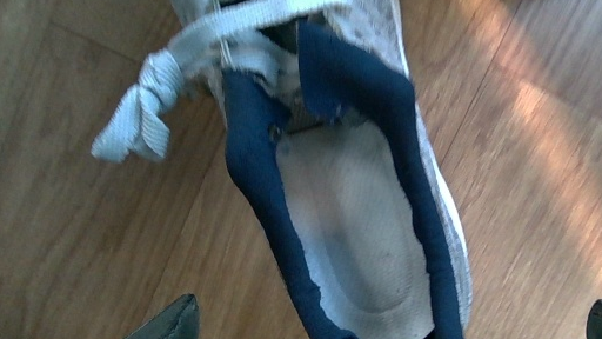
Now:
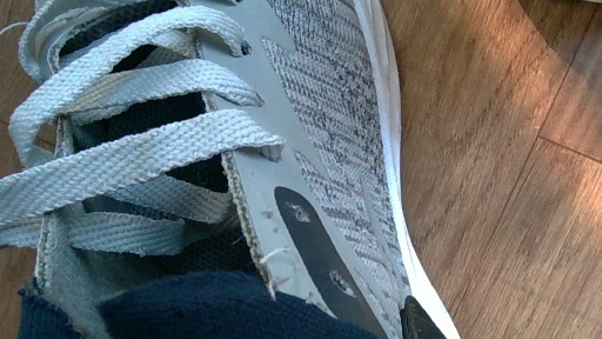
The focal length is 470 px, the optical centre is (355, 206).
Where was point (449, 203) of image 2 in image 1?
[429, 108]
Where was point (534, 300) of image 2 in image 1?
[484, 178]
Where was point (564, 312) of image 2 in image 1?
[504, 187]
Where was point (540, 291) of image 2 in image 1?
[488, 172]
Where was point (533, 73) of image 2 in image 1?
[489, 19]
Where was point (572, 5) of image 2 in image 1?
out of view
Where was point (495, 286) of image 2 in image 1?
[458, 168]
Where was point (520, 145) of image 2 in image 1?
[479, 68]
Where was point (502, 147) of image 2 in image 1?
[467, 70]
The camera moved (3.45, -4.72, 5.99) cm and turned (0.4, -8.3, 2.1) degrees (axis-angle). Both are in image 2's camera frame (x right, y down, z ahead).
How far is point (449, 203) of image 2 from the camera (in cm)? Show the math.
Match in image 1: (429, 108)
Lens distortion: small
With the camera's turn undone = (429, 108) rotated by (-0.4, 8.3, -2.1) degrees = (497, 104)
Parallax in y = 104 - 203 = -99 px
Pixels from centre = 104 - 206 = -102 px
Depth = (focal length * move down - pixels from centre * move ahead) / parallax = (470 * (-4.72) - (-102) * 5.99) / (-99) = (-2218.4 - (-610.98)) / (-99) = -1607.42 / (-99) = 16.2 cm
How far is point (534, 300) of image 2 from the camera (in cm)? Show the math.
Match in image 1: (484, 178)
Lens distortion: small
With the camera's turn undone = (484, 178) rotated by (-0.4, 8.3, -2.1) degrees = (560, 174)
Parallax in y = 174 - 300 = -126 px
Pixels from centre = 174 - 206 = -32 px
Depth = (focal length * move down - pixels from centre * move ahead) / parallax = (470 * (-4.72) - (-32) * 5.99) / (-126) = (-2218.4 - (-191.68)) / (-126) = -2026.72 / (-126) = 16.1 cm
